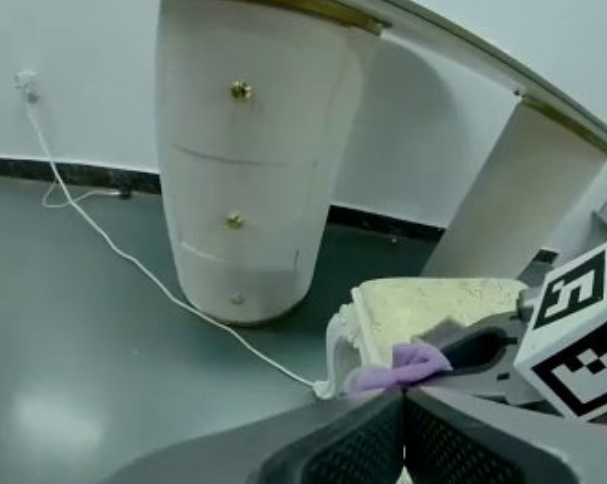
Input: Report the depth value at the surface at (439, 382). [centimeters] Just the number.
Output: 19
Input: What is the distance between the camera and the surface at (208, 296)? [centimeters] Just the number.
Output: 69
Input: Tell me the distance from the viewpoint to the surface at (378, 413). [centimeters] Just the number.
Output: 8
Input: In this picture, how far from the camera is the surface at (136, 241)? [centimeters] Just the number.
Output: 94
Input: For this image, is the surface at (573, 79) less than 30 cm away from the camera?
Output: No.
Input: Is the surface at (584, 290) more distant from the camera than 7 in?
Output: No.
